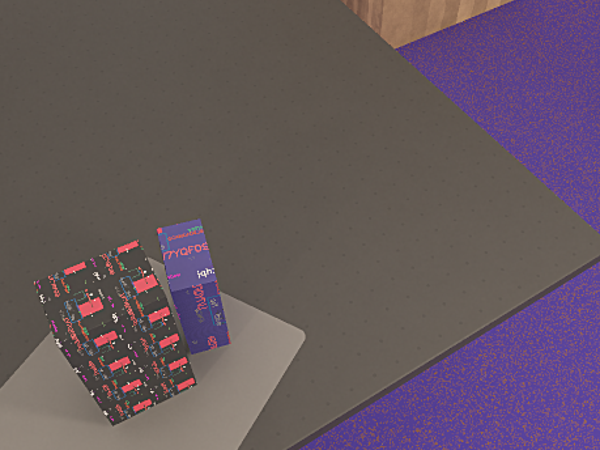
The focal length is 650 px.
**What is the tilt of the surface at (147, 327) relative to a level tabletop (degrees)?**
about 90°

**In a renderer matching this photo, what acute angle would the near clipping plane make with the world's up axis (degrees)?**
about 52°

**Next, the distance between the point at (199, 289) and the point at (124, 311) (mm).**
about 113 millimeters

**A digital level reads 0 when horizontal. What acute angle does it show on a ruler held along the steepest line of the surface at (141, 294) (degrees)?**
about 0°

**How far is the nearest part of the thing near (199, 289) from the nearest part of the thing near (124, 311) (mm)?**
about 10 millimeters

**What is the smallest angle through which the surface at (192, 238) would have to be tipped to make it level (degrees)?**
about 0°

